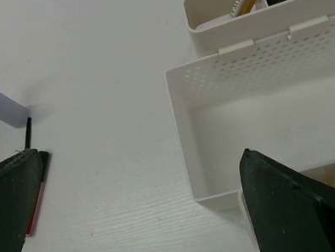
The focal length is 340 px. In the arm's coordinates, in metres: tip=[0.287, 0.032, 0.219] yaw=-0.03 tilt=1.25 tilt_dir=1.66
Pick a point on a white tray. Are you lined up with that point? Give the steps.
White tray: at (209, 72)
Spot straight below the gripper: (192, 192)
Error right in the picture ~ 0.017 m
Error up in the picture ~ 0.114 m
Picture right, in the arm's axes = (cos(yaw), sin(yaw)) = (cos(-0.03), sin(-0.03)) = (1.000, -0.030)
Picture up, in the arm's axes = (-sin(yaw), cos(yaw)) = (0.030, 1.000)
Move = error right * picture right + error up * picture up = 0.017 * (1.000, -0.030) + 0.114 * (0.030, 1.000) = (0.020, 0.113) m
New position = tip + move = (0.287, 0.032) + (0.020, 0.113) = (0.307, 0.145) m
Distance to move = sqrt(0.020**2 + 0.113**2) = 0.115 m
Lined up (within 0.02 m)? 0.115 >= 0.02, so no
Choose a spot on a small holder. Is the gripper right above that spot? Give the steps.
Small holder: at (209, 12)
Spot straight below the gripper: (192, 192)
Error right in the picture ~ 0.024 m
Error up in the picture ~ 0.159 m
Picture right, in the arm's axes = (cos(yaw), sin(yaw)) = (cos(-0.03), sin(-0.03)) = (1.000, -0.030)
Picture up, in the arm's axes = (-sin(yaw), cos(yaw)) = (0.030, 1.000)
Move = error right * picture right + error up * picture up = 0.024 * (1.000, -0.030) + 0.159 * (0.030, 1.000) = (0.029, 0.158) m
New position = tip + move = (0.287, 0.032) + (0.029, 0.158) = (0.316, 0.190) m
Distance to move = sqrt(0.029**2 + 0.158**2) = 0.161 m
Lined up (within 0.02 m)? 0.161 >= 0.02, so no
